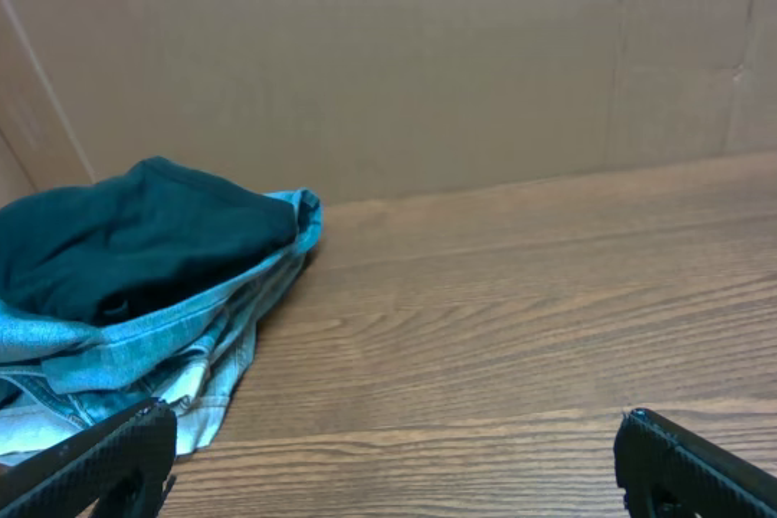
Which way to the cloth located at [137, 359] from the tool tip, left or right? left
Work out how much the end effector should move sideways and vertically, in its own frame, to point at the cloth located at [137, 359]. left: 15.8 centimetres; down: 10.4 centimetres
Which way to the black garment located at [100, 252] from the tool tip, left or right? left
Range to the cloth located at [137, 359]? roughly 28.0 centimetres
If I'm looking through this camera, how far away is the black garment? roughly 31.1 centimetres
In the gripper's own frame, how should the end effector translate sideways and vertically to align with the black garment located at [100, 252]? left: 20.1 centimetres; down: 5.9 centimetres
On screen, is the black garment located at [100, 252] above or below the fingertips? above
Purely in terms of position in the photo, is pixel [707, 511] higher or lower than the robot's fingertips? lower
